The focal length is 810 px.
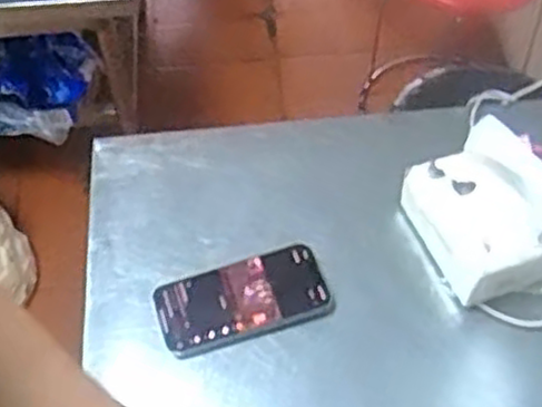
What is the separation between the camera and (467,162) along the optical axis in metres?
0.694

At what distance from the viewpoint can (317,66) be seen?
2081mm

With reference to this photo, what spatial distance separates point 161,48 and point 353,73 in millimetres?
525

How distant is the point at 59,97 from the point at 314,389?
42.44 inches

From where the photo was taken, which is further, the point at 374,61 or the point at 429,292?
the point at 374,61

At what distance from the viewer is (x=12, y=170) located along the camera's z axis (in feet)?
5.648

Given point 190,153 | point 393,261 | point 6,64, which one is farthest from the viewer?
point 6,64

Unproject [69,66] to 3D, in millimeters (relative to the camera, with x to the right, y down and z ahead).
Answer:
(-401, -273, 1616)

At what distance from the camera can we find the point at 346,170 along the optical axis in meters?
0.764

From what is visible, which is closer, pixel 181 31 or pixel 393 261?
pixel 393 261

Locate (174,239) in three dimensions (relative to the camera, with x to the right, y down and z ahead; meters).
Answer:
(-0.088, 0.032, 0.740)

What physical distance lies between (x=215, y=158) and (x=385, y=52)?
134.1 cm

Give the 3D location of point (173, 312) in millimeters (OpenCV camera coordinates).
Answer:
(-83, 92, 688)

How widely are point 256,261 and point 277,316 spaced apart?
2.30 inches

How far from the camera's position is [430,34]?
203.2 centimetres

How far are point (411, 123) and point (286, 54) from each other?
4.425 feet

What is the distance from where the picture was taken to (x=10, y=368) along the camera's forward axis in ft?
1.396

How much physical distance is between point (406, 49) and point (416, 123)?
1270 millimetres

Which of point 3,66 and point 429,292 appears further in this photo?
point 3,66

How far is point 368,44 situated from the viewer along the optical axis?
205.6 cm

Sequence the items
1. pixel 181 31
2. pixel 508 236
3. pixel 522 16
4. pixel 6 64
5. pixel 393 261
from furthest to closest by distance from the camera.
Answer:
pixel 181 31 > pixel 522 16 > pixel 6 64 > pixel 393 261 > pixel 508 236

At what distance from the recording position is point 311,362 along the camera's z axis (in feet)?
2.179

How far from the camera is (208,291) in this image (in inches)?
27.48
